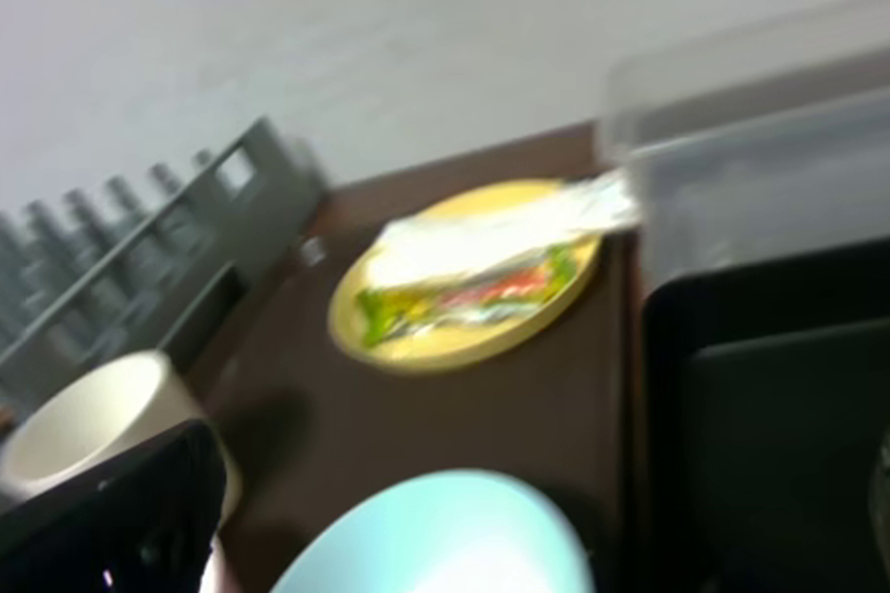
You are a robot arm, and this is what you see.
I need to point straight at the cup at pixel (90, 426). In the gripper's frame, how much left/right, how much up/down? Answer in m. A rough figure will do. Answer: 0.22 m to the left; 0.14 m down.
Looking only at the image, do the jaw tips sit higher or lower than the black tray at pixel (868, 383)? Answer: Lower.
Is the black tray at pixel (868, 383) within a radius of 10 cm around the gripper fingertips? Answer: No.
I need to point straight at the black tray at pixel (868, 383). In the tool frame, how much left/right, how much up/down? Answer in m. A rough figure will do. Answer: 0.14 m to the right; 0.10 m down.
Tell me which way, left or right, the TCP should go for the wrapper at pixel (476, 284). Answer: Left.
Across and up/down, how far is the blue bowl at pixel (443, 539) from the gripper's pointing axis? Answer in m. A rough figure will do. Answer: 0.04 m to the left; 0.14 m down.
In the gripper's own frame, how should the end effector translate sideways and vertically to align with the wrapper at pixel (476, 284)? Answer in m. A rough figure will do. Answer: 0.04 m to the left; 0.13 m down.
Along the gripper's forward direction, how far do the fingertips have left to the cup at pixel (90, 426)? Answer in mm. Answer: About 175 mm.
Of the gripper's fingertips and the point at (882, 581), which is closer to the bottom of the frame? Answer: The point at (882, 581).
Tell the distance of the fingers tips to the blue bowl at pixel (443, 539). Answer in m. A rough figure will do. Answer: About 0.19 m.
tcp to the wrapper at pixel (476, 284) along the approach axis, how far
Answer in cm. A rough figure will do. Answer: About 30 cm.
